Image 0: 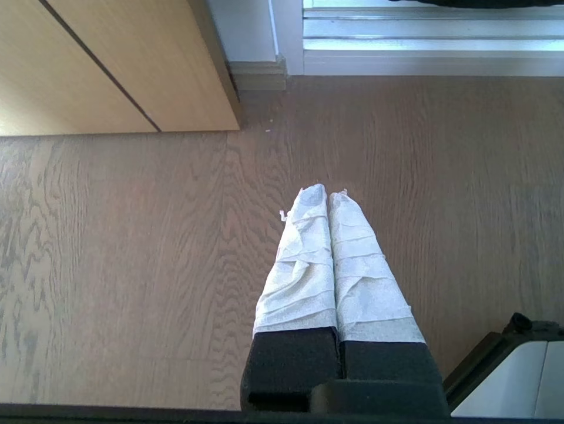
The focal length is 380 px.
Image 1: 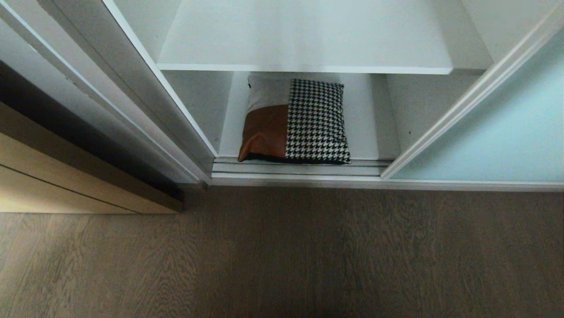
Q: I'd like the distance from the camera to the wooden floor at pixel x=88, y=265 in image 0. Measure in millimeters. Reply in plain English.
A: It's 705 millimeters away.
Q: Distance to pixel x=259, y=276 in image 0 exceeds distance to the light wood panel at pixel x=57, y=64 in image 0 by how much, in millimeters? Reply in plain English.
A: Estimated 156 millimeters.
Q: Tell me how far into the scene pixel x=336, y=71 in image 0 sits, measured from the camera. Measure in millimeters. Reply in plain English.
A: That's 755 millimeters.
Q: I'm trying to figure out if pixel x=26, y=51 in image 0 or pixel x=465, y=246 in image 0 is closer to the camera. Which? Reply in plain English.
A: Closer: pixel x=26, y=51 in image 0
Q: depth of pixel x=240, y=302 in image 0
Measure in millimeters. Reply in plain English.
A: It's 675 millimeters away.
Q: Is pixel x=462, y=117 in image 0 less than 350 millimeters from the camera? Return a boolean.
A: False
